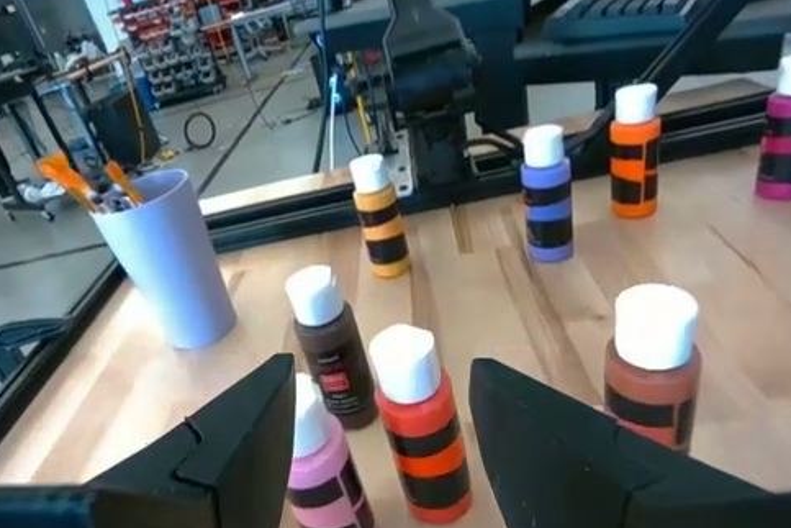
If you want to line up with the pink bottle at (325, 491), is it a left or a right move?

left

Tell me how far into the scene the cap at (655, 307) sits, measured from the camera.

roughly 19.6 centimeters

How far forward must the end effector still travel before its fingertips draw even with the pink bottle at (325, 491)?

roughly 7.6 centimeters

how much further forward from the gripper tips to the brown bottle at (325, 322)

roughly 15.9 centimeters

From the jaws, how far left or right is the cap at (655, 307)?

right: 10.8 centimeters

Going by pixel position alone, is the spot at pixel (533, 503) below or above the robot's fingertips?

below

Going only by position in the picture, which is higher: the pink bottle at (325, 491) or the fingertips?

the fingertips

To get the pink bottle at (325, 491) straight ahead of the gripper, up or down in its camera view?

down

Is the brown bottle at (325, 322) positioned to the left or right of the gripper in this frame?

left

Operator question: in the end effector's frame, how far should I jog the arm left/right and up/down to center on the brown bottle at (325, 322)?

left: 1.6 centimeters / down: 5.8 centimeters

